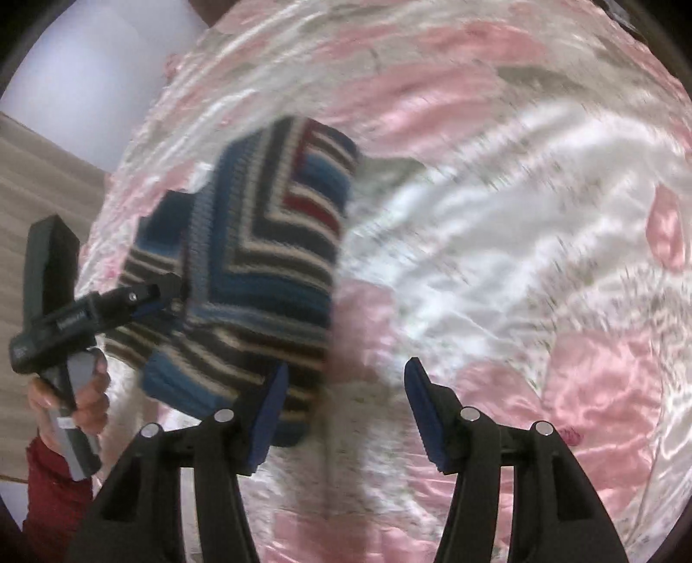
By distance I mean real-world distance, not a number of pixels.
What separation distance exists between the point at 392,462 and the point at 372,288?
130 millimetres

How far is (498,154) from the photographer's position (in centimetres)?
18.2

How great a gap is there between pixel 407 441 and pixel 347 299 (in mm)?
115

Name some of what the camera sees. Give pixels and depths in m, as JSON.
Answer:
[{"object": "sweater", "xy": [259, 277], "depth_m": 0.176}]

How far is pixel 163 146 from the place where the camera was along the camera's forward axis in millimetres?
457

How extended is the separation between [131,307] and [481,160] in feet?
0.974

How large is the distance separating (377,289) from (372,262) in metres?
0.023

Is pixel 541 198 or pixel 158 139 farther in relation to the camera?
pixel 158 139

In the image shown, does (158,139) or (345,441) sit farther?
(158,139)

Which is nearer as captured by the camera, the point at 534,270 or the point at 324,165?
the point at 534,270

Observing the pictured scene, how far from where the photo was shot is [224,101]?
0.394 m

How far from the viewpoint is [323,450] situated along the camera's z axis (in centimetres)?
17.9

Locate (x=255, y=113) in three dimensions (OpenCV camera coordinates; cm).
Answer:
(-14.7, -29.4, 34.0)

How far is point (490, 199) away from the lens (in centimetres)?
18.0

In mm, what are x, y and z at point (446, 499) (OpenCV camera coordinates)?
(69, 141, 132)

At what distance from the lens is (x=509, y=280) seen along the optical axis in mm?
162

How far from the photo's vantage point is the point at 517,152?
17.4cm

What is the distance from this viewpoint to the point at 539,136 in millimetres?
163
